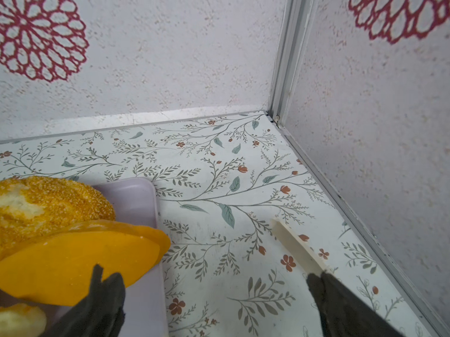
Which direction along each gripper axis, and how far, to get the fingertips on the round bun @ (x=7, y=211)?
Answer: 208 mm left, 31 mm down, 96 mm forward
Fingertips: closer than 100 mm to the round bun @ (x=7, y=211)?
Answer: No
